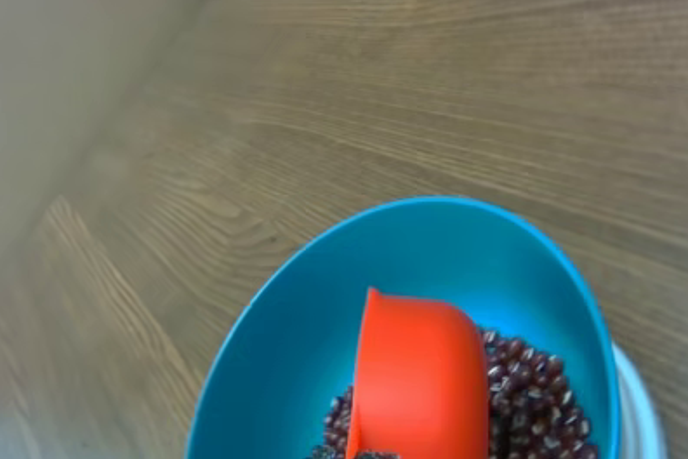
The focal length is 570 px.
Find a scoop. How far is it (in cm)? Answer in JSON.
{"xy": [421, 390], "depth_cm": 12.4}
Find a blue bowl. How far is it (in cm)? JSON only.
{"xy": [449, 249], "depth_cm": 22.4}
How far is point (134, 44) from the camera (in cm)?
82.1
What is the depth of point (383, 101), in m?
0.448
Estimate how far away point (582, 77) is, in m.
0.335
